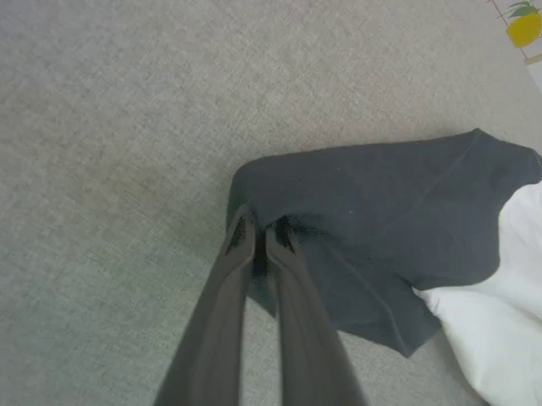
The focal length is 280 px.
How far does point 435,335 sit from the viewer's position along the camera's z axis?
8.81 inches

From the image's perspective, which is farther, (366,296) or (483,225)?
(483,225)

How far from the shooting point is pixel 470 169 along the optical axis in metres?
0.23

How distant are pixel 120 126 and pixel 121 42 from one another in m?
0.04

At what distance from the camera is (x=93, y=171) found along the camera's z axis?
0.13m

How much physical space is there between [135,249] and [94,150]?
2.08 inches

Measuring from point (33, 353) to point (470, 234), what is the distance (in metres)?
0.28

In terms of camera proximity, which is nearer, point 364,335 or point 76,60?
point 76,60

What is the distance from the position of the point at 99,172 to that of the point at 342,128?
14.8 centimetres

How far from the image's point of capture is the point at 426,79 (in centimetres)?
22.6

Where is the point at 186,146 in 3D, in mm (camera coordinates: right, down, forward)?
(-46, -30, 145)

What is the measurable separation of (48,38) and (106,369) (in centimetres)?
16.5

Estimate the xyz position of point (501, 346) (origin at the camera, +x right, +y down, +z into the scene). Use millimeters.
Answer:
(192, 120, 240)

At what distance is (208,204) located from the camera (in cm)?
14.9

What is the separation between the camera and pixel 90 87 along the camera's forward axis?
12.7 cm

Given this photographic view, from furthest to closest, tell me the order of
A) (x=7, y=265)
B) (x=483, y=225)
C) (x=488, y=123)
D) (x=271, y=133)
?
1. (x=488, y=123)
2. (x=483, y=225)
3. (x=271, y=133)
4. (x=7, y=265)

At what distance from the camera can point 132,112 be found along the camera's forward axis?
13.5 centimetres

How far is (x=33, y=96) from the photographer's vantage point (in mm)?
117

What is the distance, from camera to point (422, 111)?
0.22 m

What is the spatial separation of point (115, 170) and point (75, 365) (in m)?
0.10

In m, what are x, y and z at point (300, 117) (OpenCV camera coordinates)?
(0.018, -0.054, 0.174)

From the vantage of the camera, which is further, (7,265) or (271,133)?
(271,133)

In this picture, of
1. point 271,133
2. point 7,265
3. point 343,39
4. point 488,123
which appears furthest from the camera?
point 488,123
